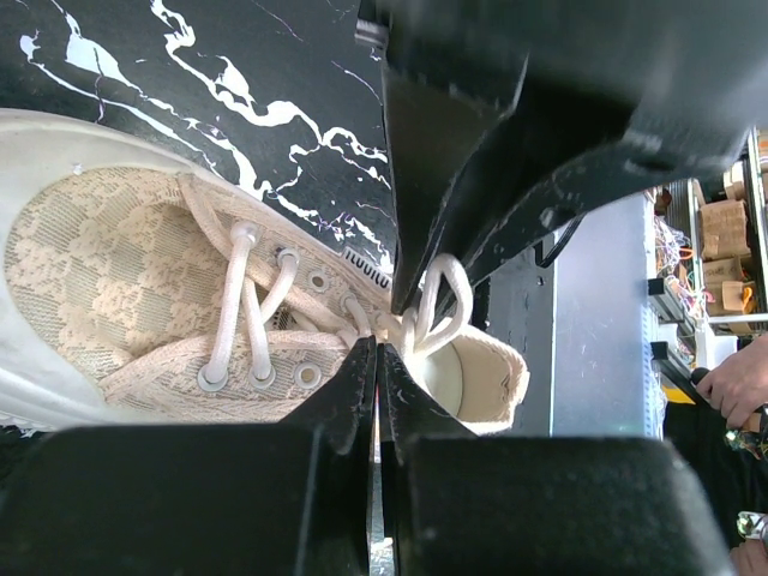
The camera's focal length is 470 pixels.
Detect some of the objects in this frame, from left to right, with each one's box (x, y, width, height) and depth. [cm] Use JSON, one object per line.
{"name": "cardboard box", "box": [700, 200, 50, 60], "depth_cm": 335.4}
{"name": "cardboard box", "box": [703, 257, 40, 31], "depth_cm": 332.2}
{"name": "cardboard box", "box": [707, 281, 44, 36], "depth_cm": 323.8}

